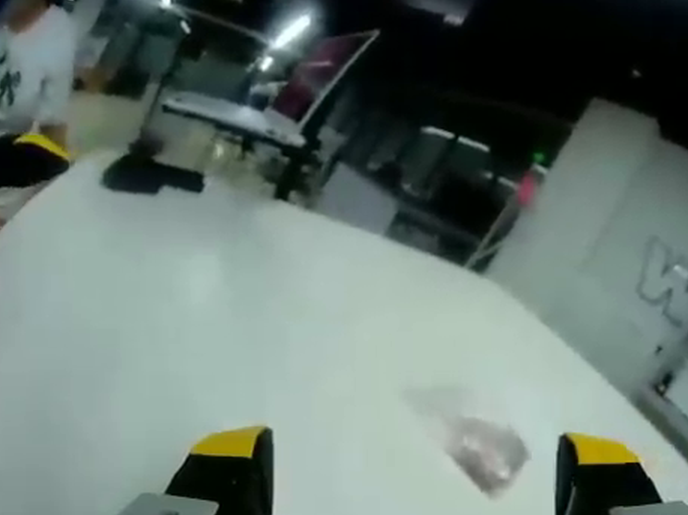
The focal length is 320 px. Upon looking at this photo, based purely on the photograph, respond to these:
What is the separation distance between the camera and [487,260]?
2.574 m

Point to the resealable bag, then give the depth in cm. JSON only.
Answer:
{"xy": [469, 443], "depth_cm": 22.1}

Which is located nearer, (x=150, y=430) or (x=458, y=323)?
(x=150, y=430)

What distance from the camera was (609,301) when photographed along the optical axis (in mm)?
1773

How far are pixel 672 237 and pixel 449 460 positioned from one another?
266.4cm

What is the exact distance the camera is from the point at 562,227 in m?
2.098

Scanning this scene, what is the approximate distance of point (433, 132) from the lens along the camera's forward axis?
3.628m

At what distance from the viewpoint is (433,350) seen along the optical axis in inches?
14.39

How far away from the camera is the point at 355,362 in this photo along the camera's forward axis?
280 mm

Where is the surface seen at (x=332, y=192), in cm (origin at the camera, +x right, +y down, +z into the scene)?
(-10.1, -52.5, 257.2)

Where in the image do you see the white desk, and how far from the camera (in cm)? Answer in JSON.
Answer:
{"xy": [176, 353], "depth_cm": 19.4}

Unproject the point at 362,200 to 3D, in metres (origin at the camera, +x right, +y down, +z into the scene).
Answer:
(0.132, -0.424, 2.344)

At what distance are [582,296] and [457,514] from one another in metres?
2.520

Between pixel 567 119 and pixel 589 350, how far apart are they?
2.277 meters

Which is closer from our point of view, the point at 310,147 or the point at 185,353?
the point at 185,353

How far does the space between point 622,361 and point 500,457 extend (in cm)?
237.7

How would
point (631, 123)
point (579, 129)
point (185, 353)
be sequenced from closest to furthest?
point (185, 353)
point (631, 123)
point (579, 129)

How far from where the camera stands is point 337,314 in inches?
13.60

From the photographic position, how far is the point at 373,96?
4.049 m
